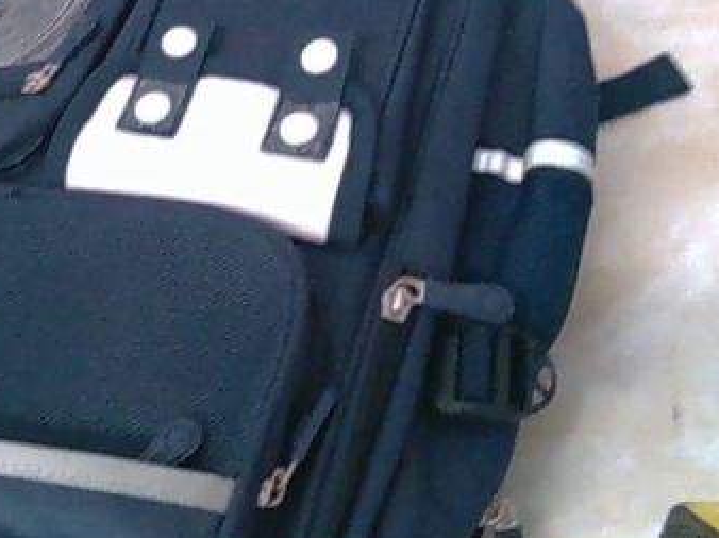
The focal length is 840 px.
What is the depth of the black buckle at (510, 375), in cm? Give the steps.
Actual size ≈ 3.5 cm
Edge pixels: (466, 420), (540, 346)
Size in pixels = √((540 − 466)² + (420 − 346)²) = 105 px
Depth = focal length × actual size ÷ size in pixels = 840 × 3.5 ÷ 105 = 28.0 cm
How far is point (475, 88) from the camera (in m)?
0.33
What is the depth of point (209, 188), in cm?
30.9
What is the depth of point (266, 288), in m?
0.27
